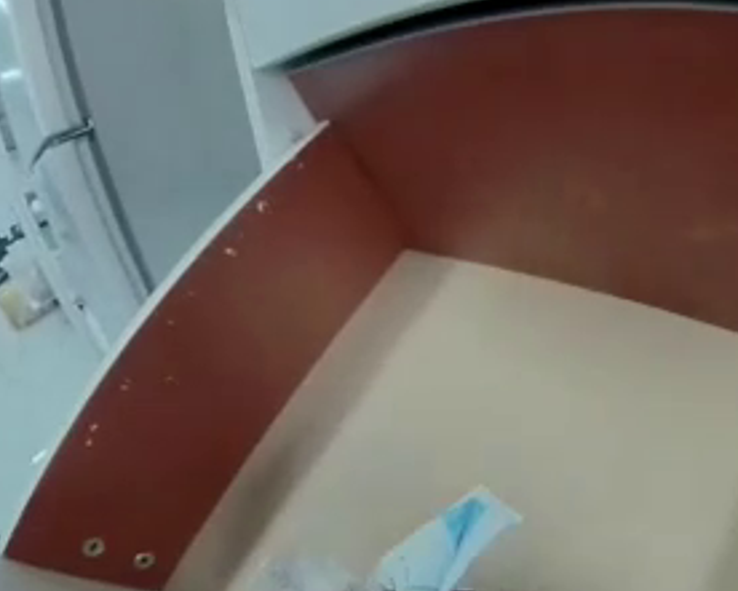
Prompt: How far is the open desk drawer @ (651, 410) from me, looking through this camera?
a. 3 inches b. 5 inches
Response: b.

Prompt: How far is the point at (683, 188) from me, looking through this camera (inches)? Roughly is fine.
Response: 5 inches

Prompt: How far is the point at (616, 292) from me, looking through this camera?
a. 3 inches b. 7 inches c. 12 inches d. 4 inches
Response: b.

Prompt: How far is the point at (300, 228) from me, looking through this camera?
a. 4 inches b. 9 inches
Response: b.

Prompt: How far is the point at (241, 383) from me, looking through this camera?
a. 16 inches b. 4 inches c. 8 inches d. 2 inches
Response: c.

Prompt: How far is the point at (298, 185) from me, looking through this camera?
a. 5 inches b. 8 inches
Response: b.

